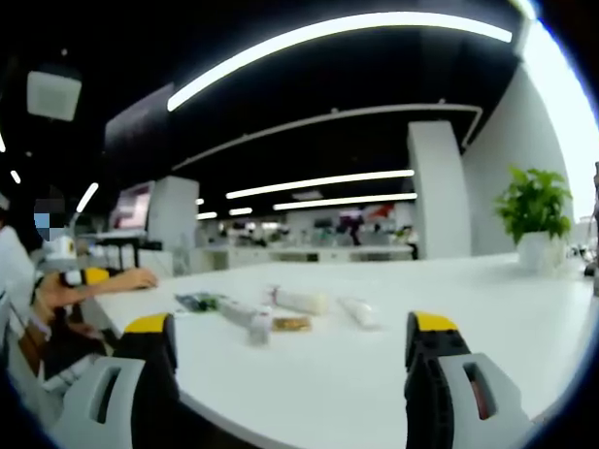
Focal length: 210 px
1. What's the camera depth reading for the brown sachet located at [290, 325]? (Unit: inches)
12.7 inches
2. What depth does the camera see the packet located at [198, 303] at? (Unit: inches)
16.3 inches
3. Tell me the distance from the viewpoint to the spot at pixel [247, 272]. (Unit: inches)
37.2 inches
